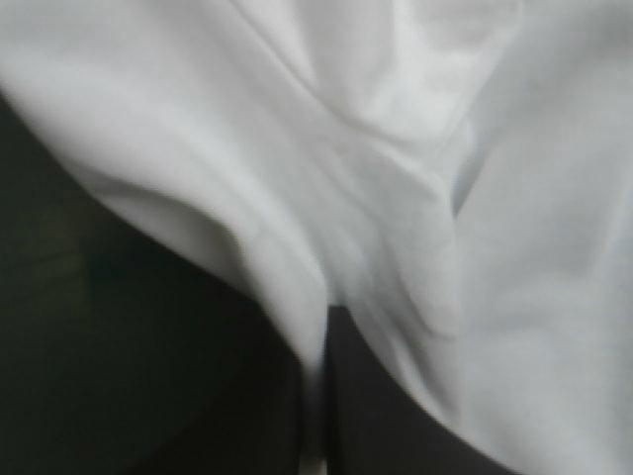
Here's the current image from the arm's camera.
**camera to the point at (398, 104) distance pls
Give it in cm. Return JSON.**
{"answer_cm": 11.6}

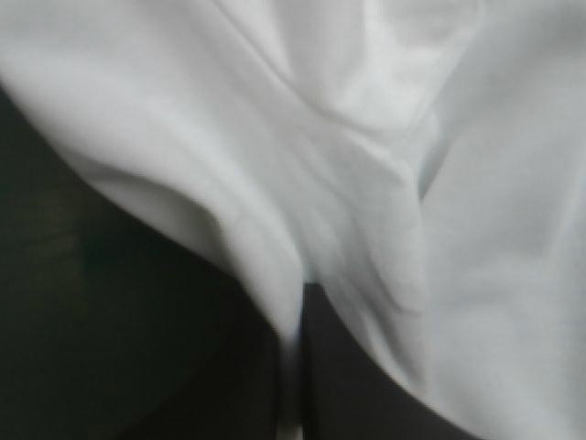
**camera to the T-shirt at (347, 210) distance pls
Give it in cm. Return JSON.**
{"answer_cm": 12.0}

